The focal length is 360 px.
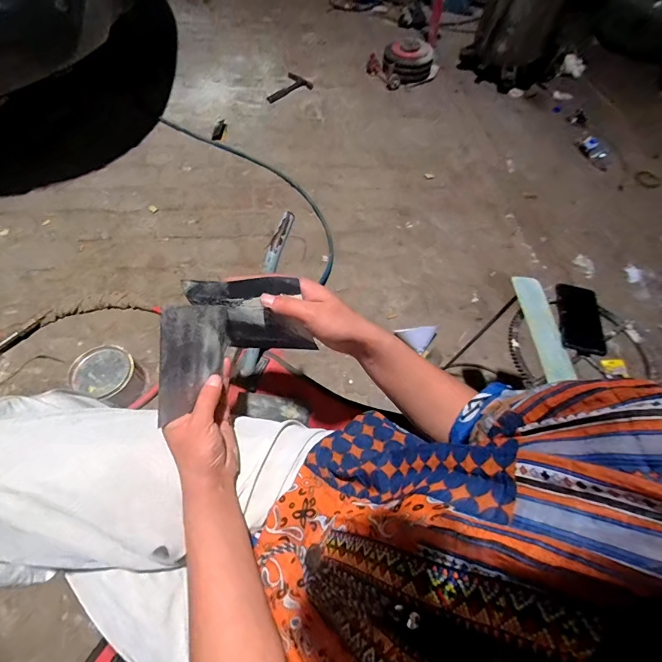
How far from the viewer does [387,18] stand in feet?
6.88

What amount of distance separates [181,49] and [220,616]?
2355 mm

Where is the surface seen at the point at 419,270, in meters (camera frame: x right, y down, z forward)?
(0.298, -0.202, 1.209)

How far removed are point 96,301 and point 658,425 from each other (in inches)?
50.09

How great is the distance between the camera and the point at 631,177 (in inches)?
53.99

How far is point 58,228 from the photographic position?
1219mm

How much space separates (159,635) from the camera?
37.7 centimetres

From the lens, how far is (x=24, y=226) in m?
1.21

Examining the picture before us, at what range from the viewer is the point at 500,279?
3.983ft

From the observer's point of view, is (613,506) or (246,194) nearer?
(613,506)

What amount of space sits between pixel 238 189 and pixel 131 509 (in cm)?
124.9

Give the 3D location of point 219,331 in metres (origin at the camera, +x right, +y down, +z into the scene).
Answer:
(-0.125, 0.000, 0.405)

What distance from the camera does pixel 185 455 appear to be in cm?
36.5

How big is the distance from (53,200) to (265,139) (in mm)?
830

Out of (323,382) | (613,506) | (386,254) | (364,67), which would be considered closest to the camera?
(613,506)

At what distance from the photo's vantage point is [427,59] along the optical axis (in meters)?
1.79

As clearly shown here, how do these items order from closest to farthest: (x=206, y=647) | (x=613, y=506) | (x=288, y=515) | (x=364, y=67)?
(x=613, y=506)
(x=206, y=647)
(x=288, y=515)
(x=364, y=67)

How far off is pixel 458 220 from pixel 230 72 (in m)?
1.36

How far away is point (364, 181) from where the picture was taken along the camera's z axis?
4.678 feet

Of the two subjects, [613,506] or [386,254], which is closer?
[613,506]

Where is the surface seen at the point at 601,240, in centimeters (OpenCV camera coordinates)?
(96.4, -32.1, 127.8)

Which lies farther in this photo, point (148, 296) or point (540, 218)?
point (540, 218)

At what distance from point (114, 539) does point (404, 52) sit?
2175 millimetres
